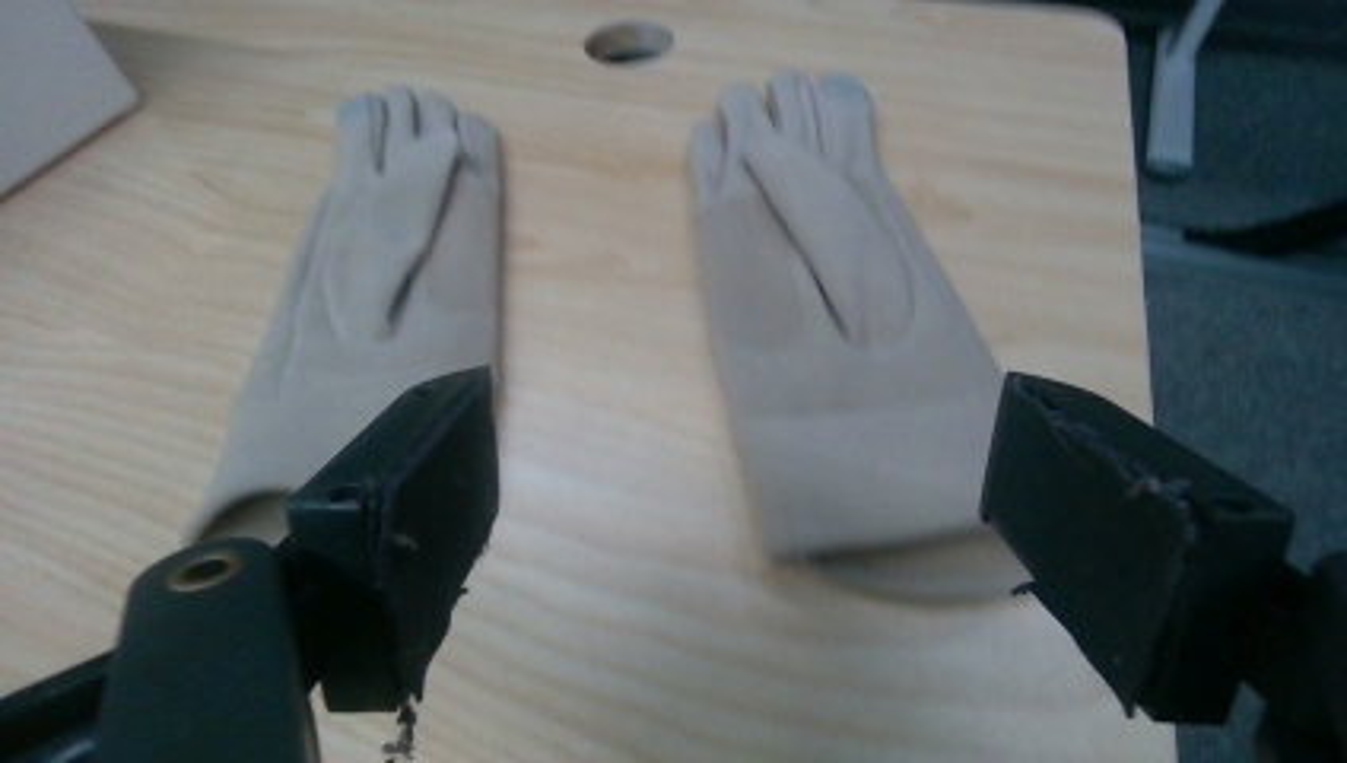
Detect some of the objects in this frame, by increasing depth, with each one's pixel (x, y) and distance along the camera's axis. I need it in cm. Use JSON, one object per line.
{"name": "beige leather glove", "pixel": [859, 386], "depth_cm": 21.4}
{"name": "beige leather glove", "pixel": [392, 284], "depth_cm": 25.1}

